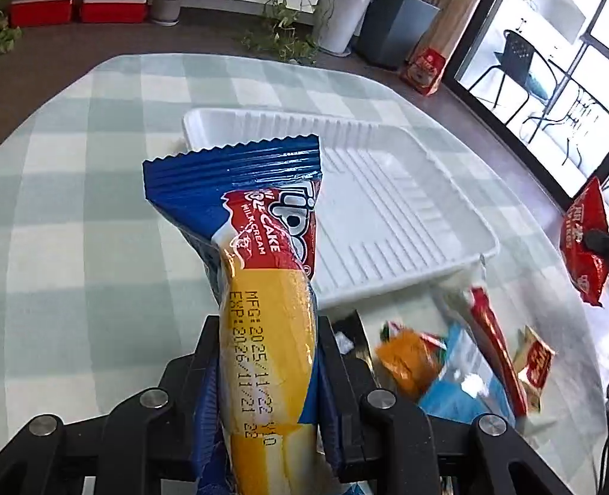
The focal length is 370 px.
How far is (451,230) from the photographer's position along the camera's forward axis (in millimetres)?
399

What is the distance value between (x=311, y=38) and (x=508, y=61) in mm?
1595

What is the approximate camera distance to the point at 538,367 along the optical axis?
286 millimetres

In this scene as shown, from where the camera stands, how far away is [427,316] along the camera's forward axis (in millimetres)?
310

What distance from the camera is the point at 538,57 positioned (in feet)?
6.67

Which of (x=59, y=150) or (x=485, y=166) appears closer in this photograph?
(x=59, y=150)

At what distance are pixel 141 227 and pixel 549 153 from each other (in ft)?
10.67

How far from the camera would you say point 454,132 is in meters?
1.99

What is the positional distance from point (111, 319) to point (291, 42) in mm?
1913

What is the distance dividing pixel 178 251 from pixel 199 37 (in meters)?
1.79

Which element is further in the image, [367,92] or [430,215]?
[367,92]

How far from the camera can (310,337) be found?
97 mm

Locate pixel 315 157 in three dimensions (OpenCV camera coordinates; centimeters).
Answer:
(0.4, -3.2, 13.0)

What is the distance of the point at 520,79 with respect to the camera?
2258 millimetres

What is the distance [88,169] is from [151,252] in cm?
10.3

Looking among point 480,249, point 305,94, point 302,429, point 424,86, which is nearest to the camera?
point 302,429

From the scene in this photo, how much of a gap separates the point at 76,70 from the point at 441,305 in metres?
1.54

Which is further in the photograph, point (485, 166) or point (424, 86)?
point (424, 86)

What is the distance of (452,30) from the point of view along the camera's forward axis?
2127mm

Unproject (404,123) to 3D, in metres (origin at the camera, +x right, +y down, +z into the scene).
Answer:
(0.161, -0.193, 0.552)

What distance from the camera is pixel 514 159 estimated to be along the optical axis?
85.46 inches

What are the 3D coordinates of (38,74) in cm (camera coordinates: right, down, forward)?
(-104.0, -68.9, 107.8)

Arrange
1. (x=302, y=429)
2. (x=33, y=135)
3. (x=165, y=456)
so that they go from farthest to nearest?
(x=33, y=135) → (x=302, y=429) → (x=165, y=456)
